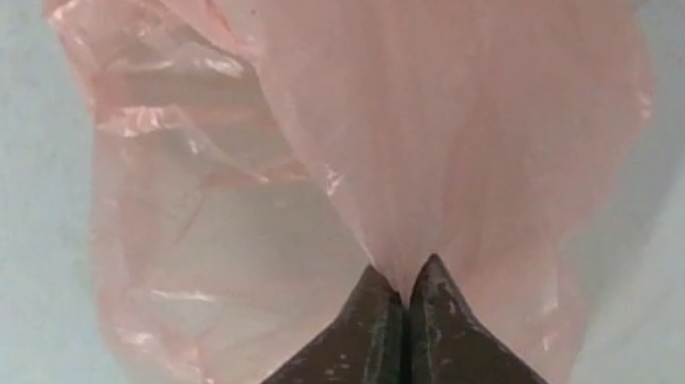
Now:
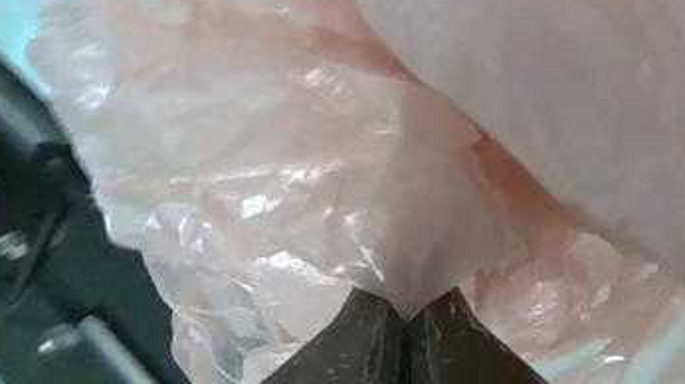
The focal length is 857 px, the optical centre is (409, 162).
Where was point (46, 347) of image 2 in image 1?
out of view
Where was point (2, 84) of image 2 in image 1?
out of view
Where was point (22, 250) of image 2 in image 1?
out of view
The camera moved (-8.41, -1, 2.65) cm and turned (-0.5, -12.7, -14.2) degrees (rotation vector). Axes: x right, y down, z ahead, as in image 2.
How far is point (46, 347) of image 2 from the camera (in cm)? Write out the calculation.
Same point in image 1: out of view, so can't triangulate
Estimated depth ~ 42.9 cm
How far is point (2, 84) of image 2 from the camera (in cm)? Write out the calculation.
Same point in image 1: out of view, so can't triangulate
Estimated depth ~ 46.1 cm
